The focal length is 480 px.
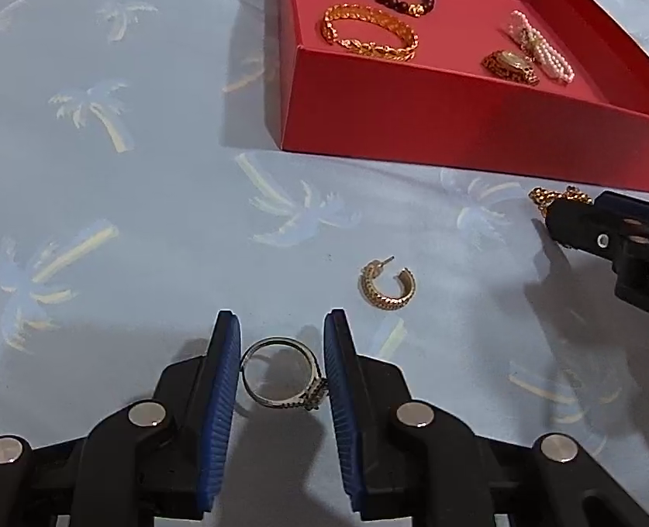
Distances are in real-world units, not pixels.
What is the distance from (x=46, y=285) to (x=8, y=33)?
183 millimetres

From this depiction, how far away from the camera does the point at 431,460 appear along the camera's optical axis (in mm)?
69

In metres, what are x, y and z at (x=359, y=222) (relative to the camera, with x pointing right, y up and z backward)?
(0.013, 0.015, -0.176)

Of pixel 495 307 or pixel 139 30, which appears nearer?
pixel 495 307

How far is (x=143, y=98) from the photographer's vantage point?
195mm

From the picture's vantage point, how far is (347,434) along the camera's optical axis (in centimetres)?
8.3

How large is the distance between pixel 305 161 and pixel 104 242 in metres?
0.086

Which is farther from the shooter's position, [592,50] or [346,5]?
[592,50]

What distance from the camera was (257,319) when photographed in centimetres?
14.5

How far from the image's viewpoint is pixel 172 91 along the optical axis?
20.1 cm

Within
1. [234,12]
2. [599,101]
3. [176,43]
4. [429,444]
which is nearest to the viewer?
[429,444]

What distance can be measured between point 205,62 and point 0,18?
149mm

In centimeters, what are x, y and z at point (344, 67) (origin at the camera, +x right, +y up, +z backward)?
(0.8, 6.8, -15.8)

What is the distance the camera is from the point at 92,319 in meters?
0.132

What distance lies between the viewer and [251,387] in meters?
0.132

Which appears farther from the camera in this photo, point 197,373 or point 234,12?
point 234,12

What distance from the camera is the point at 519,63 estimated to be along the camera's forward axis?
25.3 centimetres

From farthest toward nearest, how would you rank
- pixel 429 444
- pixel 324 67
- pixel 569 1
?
pixel 569 1, pixel 324 67, pixel 429 444

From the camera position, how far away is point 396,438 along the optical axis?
0.253 ft

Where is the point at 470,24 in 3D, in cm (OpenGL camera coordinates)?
(11.0, 17.0, -30.5)

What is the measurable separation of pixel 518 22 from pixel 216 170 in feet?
0.848

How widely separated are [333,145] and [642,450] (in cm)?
17.4

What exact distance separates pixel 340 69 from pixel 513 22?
22.4 centimetres
